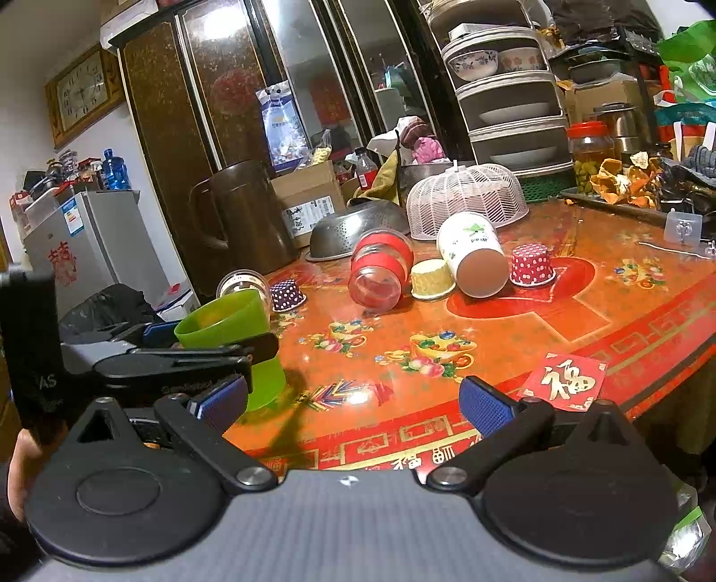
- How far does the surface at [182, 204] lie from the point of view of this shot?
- 117.9 cm
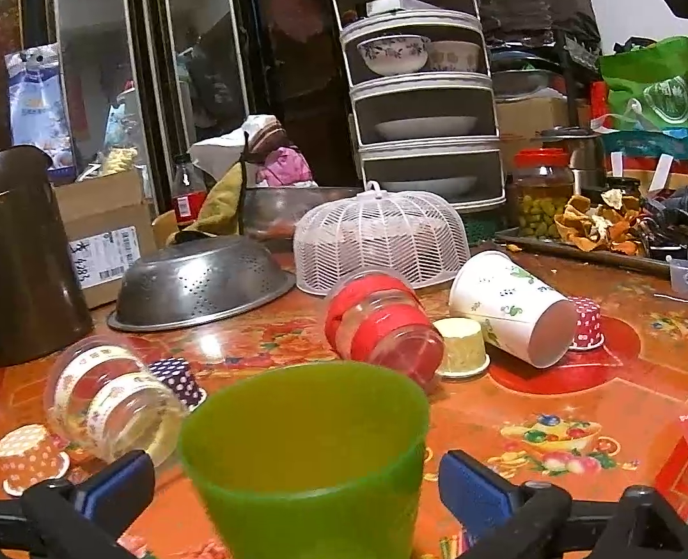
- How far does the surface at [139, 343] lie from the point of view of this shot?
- 45.1 cm
